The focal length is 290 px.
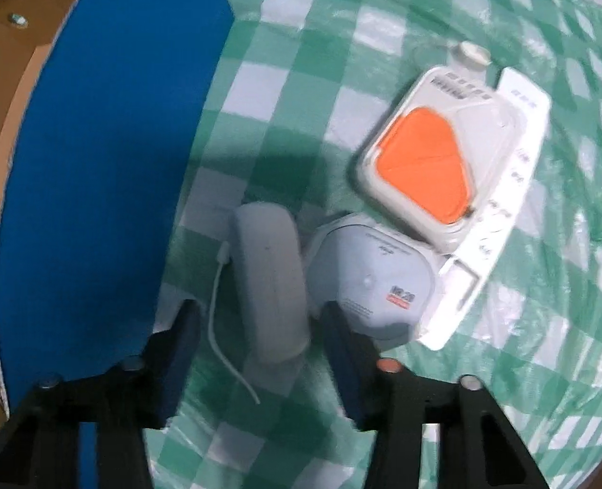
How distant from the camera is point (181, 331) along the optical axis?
0.093m

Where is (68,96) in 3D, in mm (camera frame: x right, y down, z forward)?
(-62, -41, 54)

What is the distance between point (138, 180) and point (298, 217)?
0.079 meters

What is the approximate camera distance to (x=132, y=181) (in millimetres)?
102

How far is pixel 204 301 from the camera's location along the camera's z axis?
0.491 feet

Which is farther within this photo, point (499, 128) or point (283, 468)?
point (283, 468)

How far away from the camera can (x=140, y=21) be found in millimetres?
70

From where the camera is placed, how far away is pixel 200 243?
15.0cm

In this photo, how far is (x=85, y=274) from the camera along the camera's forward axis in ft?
0.273

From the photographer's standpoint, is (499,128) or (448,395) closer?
(448,395)

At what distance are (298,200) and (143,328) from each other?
0.354 feet

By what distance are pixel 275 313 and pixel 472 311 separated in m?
0.109

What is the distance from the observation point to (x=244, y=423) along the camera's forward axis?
14.9 centimetres

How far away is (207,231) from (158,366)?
0.285ft

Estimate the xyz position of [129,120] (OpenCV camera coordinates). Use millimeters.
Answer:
(-61, -46, 87)

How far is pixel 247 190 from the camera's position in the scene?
149mm

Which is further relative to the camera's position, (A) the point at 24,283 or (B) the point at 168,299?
(B) the point at 168,299
